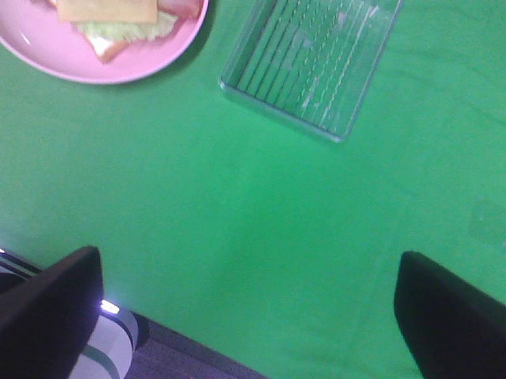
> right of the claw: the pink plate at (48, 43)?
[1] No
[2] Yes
[1]
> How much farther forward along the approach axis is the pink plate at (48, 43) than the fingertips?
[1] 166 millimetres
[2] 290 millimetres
[2]
